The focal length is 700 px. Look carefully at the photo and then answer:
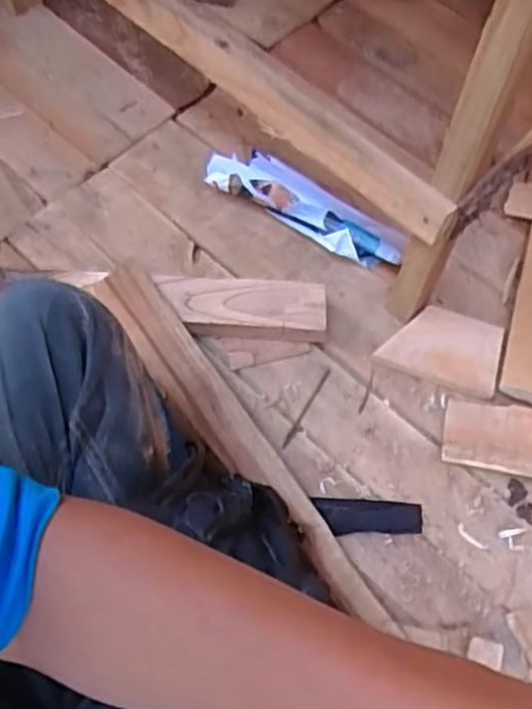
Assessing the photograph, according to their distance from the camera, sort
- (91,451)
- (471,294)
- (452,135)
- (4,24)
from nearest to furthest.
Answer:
1. (91,451)
2. (452,135)
3. (471,294)
4. (4,24)

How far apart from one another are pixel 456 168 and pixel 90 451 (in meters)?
0.411

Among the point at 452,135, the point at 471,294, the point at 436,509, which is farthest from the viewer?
the point at 471,294

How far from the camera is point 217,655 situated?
26.8 centimetres

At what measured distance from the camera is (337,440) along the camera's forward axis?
77.2 cm

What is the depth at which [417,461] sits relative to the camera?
76.6cm

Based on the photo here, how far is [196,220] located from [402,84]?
37.1cm

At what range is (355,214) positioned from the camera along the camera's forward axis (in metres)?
0.879

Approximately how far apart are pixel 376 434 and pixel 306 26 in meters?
0.612

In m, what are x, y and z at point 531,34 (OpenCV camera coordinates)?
(0.203, -0.245, 0.561)

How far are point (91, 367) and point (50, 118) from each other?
542mm

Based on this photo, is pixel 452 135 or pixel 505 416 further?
pixel 505 416

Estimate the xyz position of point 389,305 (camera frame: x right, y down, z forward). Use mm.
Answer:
(148, -58, 855)

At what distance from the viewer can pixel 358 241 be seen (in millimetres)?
851

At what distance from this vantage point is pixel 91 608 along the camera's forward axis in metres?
0.292

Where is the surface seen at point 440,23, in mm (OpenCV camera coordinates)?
(255, -486, 1068)

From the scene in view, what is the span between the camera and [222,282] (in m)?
0.798

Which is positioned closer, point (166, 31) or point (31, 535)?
point (31, 535)

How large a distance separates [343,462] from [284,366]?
0.418ft

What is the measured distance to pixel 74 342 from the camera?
0.531m

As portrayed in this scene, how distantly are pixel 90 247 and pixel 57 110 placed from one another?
222mm

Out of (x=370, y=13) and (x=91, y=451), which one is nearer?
(x=91, y=451)

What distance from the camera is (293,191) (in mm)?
857
